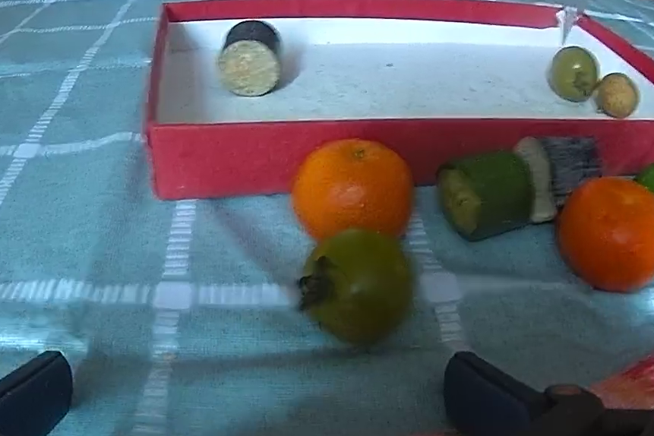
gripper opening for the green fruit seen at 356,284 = 3.3cm
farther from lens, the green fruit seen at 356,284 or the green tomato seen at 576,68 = the green tomato
